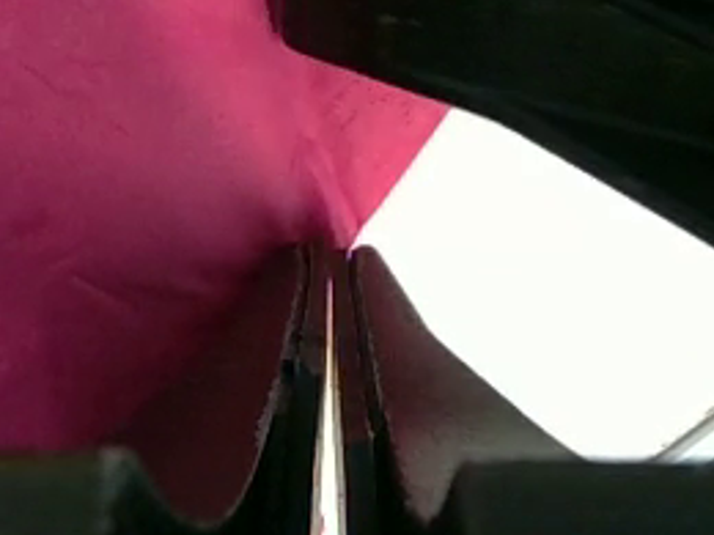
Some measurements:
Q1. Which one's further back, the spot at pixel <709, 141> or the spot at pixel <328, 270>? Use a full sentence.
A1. Between the spot at pixel <328, 270> and the spot at pixel <709, 141>, the one that lies farther from the camera is the spot at pixel <328, 270>.

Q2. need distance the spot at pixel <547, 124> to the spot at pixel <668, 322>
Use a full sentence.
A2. The 3D distance between the spot at pixel <547, 124> and the spot at pixel <668, 322> comes to 10.5 cm.

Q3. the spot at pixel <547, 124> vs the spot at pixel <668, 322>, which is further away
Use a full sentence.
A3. Comparing how far the spot at pixel <547, 124> and the spot at pixel <668, 322> are from the camera, the farther is the spot at pixel <668, 322>.

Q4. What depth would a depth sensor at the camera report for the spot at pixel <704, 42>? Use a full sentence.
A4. In this image, the depth of the spot at pixel <704, 42> is roughly 10.2 cm.

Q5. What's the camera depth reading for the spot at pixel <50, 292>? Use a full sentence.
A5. Looking through the camera, the spot at pixel <50, 292> is about 12.5 cm away.

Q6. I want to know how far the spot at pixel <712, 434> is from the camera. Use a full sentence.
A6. The distance from the camera to the spot at pixel <712, 434> is 24.5 cm.

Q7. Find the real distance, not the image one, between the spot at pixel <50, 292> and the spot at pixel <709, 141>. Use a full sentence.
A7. As the crow flies, the spot at pixel <50, 292> to the spot at pixel <709, 141> is 7.5 cm.

